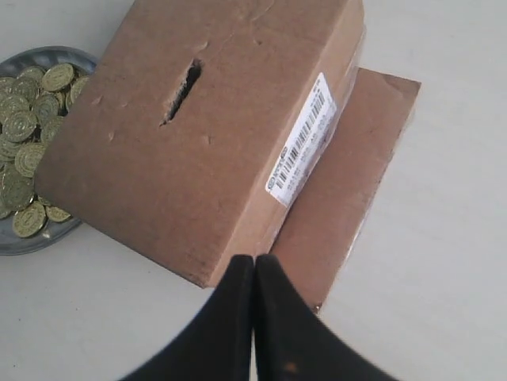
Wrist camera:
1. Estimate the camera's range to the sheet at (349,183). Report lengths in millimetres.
309
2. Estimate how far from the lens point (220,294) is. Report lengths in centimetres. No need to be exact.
9
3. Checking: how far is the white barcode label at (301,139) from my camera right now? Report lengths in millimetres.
242
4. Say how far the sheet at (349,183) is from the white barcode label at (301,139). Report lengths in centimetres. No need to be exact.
9
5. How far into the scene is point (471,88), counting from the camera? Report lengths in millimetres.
313
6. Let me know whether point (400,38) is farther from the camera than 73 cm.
nope
